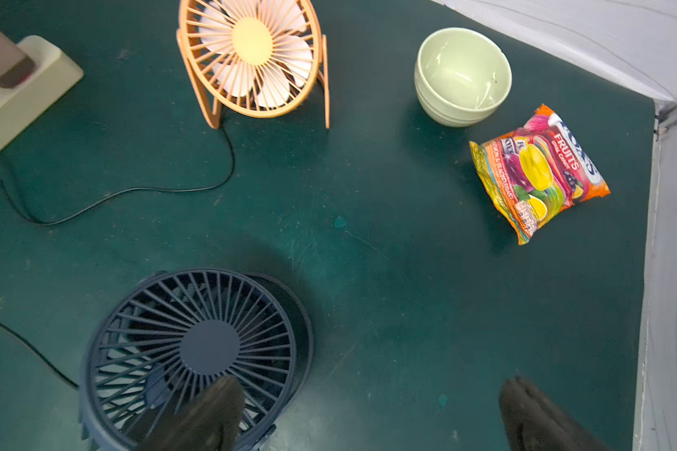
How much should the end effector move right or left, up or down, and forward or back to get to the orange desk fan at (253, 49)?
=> Left: 4.7 inches; up: 4.9 inches; forward: 10.5 inches.
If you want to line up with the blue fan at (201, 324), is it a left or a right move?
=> Left.
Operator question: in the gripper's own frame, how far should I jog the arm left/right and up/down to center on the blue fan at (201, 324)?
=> Left: 4.8 inches; down: 2.1 inches.
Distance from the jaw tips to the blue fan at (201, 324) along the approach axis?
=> About 3.5 inches.
